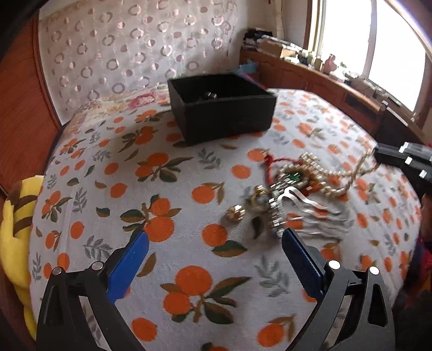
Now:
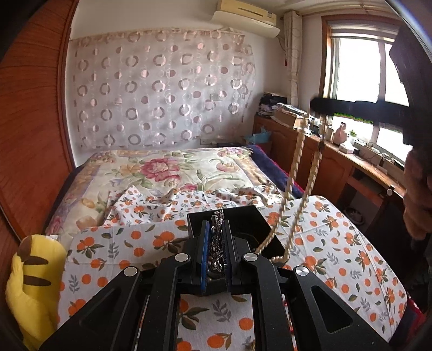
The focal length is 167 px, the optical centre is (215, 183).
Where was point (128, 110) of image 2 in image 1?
[109, 62]
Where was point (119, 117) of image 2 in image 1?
[100, 70]
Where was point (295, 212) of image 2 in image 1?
[282, 95]
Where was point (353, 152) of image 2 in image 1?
[344, 82]
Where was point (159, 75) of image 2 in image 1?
[136, 23]
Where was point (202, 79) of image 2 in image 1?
[181, 20]
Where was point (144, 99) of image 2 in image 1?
[123, 48]
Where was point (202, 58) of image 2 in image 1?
[179, 2]
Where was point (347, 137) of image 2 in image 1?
[337, 67]
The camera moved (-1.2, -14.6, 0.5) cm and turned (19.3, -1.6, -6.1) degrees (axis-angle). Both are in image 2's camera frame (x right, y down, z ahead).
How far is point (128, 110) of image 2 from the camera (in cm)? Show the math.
Same point in image 1: (109, 62)
Lens distortion: too large to triangulate
Estimated depth ≈ 161.1 cm
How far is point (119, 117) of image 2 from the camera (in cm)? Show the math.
Same point in image 1: (100, 70)
Lens distortion: too large to triangulate
Estimated depth ≈ 160.4 cm
